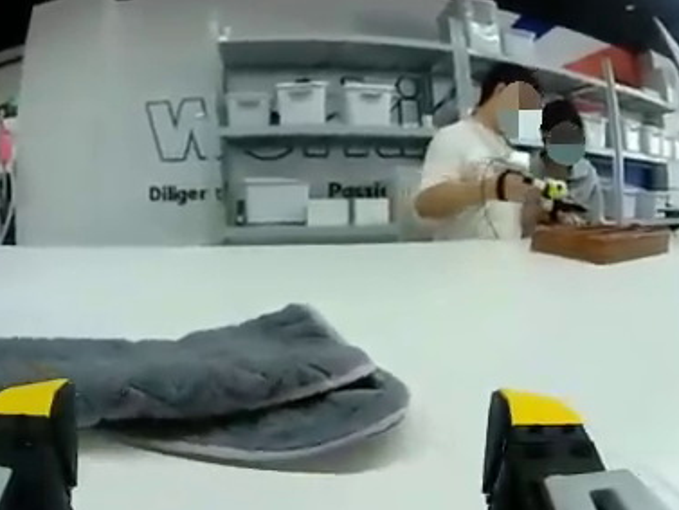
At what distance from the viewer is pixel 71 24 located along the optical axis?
2.03 meters

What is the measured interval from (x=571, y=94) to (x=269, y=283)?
130.98 inches

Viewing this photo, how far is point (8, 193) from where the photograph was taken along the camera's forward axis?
6.583 ft

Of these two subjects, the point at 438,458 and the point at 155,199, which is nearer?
the point at 438,458

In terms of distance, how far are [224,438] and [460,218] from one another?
1141 millimetres

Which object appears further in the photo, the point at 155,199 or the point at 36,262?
the point at 155,199

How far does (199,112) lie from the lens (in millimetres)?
2461

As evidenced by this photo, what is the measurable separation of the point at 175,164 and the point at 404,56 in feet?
5.82

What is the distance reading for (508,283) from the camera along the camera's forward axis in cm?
55.8

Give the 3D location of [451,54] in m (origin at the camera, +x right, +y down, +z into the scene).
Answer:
(0.775, -1.254, 2.164)

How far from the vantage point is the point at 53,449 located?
0.06 m

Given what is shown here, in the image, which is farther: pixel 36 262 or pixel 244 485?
pixel 36 262

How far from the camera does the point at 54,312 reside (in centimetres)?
35.6

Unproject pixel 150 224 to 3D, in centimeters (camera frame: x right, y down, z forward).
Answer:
(-135.5, -20.7, 251.1)

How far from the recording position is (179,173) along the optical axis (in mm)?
2498

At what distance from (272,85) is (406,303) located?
2.42 m

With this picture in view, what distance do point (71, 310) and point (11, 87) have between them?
4038 mm

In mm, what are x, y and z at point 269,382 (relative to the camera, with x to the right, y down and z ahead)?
(-38, 73, 207)

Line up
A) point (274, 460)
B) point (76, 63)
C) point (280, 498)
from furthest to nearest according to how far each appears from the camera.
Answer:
point (76, 63) > point (274, 460) > point (280, 498)

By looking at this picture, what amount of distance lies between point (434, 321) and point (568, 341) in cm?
14.7

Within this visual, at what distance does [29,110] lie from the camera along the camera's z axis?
205.3 centimetres

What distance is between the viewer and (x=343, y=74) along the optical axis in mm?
2587

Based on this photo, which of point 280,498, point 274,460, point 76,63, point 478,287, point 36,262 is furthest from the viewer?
point 76,63
